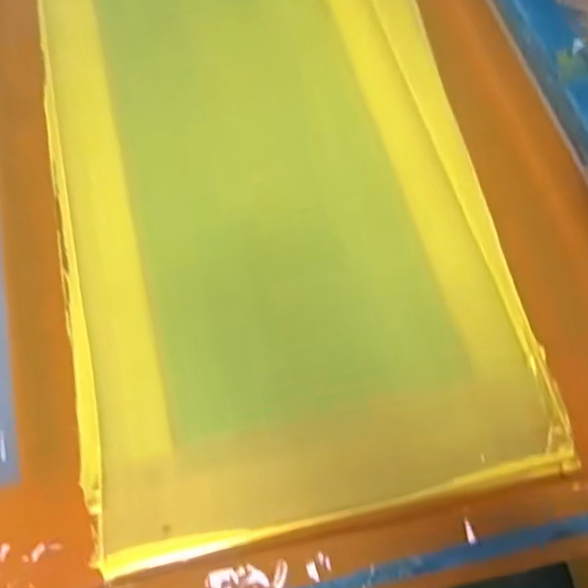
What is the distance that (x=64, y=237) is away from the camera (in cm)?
61.9

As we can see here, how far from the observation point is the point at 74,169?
64.7 centimetres

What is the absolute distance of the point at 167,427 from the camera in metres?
0.553

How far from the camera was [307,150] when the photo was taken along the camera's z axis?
0.658 m

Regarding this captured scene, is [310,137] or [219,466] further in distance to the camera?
[310,137]

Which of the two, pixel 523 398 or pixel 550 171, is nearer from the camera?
pixel 523 398

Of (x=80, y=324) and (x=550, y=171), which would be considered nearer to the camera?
(x=80, y=324)

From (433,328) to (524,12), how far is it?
372 mm

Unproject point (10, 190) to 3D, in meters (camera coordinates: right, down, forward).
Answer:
(-0.291, -0.106, 0.638)

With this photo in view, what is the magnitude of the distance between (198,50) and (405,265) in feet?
1.113

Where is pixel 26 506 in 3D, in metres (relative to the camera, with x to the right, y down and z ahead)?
(-0.224, 0.176, 0.528)

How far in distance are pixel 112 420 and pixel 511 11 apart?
59.1 centimetres

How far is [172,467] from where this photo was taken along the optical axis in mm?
541

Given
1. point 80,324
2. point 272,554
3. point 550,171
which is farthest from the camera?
point 550,171

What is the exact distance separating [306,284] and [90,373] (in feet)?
0.692

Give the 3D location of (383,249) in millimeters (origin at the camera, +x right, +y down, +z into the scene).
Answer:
(79, -42, 607)

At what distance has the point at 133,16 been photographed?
0.722 m

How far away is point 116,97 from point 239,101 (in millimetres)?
132

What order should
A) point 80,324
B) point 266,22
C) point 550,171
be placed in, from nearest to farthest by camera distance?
point 80,324, point 550,171, point 266,22

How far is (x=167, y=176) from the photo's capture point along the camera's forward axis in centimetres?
63.9

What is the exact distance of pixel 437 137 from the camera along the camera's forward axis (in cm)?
67.2

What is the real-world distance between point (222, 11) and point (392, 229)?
0.337 metres

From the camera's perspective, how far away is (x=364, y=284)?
59.3 centimetres
